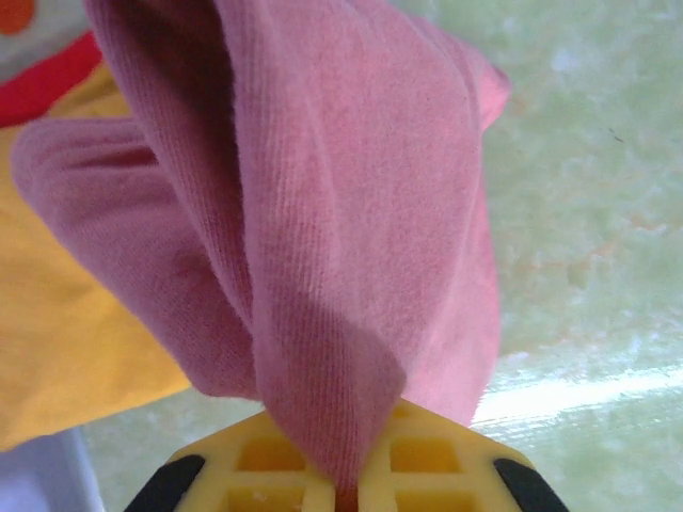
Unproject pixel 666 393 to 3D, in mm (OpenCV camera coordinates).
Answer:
(238, 101, 304)

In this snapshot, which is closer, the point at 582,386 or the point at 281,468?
the point at 281,468

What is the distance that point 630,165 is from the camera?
11.64 inches

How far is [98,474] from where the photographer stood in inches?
15.38

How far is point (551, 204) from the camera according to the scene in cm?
30.6

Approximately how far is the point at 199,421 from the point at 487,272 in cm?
27.6

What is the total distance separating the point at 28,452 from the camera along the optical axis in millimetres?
413

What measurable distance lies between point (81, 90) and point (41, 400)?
0.211 metres

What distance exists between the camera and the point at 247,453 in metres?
0.068

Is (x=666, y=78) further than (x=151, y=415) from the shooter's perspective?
No

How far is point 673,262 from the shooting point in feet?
0.972

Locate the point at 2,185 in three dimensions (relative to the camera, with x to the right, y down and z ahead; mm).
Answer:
(-209, -44, 256)

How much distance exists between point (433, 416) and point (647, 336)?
0.308 meters

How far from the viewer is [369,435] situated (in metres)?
0.068

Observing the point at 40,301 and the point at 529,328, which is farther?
the point at 529,328

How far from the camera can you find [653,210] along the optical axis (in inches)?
11.63

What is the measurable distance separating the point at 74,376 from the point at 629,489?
41.3 centimetres

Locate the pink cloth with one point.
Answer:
[353, 213]
